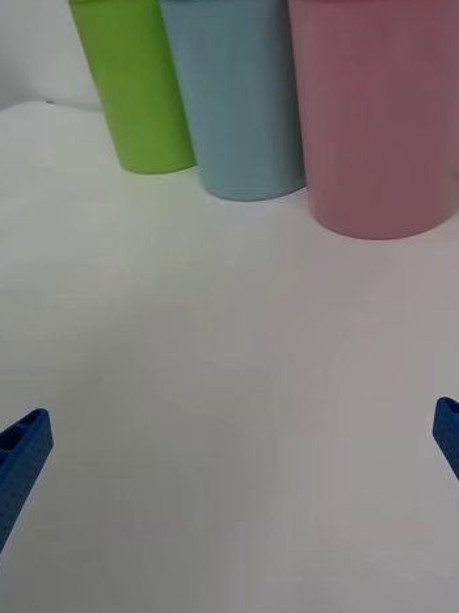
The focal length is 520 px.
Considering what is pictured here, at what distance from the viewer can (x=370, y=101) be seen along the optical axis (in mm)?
408

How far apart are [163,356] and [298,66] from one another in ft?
0.91

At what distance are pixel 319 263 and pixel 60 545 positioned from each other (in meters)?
0.31

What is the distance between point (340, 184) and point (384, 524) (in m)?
0.30

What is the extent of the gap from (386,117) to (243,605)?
0.36 meters

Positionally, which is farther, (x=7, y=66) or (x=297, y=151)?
(x=7, y=66)

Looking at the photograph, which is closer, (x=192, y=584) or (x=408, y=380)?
(x=192, y=584)

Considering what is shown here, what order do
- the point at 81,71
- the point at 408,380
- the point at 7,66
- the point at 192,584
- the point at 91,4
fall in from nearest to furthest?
the point at 192,584 < the point at 408,380 < the point at 91,4 < the point at 81,71 < the point at 7,66

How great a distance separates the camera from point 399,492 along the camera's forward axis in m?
0.30

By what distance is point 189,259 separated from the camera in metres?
0.52

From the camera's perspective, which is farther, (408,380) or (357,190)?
(357,190)

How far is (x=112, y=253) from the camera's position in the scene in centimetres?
54.7

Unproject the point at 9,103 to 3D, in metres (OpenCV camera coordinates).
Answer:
(-0.488, -0.452, 1.121)

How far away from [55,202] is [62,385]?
13.01 inches

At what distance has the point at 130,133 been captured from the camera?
2.132 feet

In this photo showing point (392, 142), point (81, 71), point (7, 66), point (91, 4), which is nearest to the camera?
point (392, 142)

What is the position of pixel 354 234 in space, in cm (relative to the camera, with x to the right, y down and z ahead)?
(12.2, -7.1, 49.9)

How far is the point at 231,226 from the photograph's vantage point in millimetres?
554

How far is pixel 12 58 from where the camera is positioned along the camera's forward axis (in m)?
1.01

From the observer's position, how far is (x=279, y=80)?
19.79 inches

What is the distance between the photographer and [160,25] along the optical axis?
557mm

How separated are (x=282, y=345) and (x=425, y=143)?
214 millimetres

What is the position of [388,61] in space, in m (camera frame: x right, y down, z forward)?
(0.123, -0.190, 0.383)
